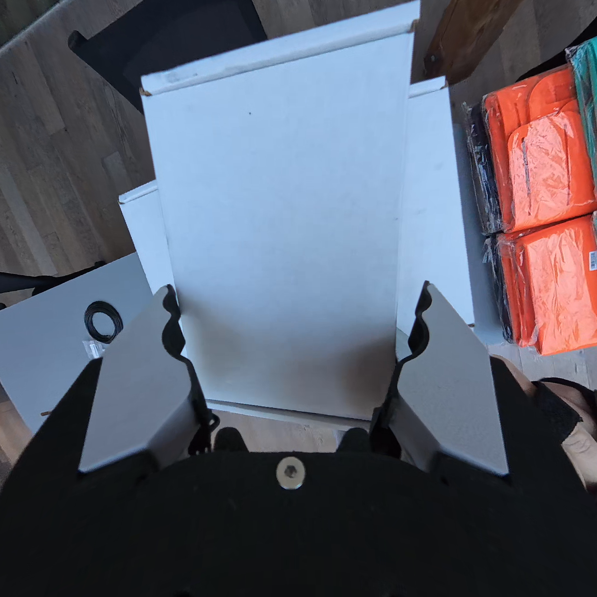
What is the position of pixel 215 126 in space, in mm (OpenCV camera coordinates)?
(-34, -71, 104)

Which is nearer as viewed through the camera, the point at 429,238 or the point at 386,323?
the point at 386,323

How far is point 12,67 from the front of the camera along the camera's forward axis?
1.773 meters

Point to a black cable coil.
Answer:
(102,320)

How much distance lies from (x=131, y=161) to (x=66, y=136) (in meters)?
0.546

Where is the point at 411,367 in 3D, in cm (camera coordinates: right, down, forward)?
(3.5, 2.1, 7.7)

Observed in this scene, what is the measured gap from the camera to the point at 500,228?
0.721 meters

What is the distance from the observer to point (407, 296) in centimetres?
16.1

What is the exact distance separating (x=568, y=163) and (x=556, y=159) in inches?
1.14

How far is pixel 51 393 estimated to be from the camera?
133.6cm

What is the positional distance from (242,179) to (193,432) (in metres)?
0.097

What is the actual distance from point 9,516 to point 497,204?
953 millimetres

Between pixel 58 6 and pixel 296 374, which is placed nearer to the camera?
pixel 296 374

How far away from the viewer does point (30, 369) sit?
1.322 meters

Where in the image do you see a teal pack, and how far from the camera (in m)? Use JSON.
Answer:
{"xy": [586, 80], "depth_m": 0.555}

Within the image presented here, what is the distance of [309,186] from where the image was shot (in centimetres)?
10.3

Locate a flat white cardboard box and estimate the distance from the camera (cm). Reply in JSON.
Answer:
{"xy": [281, 226], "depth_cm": 11.0}

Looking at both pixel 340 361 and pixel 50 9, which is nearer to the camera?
pixel 340 361

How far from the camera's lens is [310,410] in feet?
0.425

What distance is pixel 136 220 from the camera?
0.162m

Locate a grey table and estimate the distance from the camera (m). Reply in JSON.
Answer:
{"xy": [48, 339], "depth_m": 1.249}
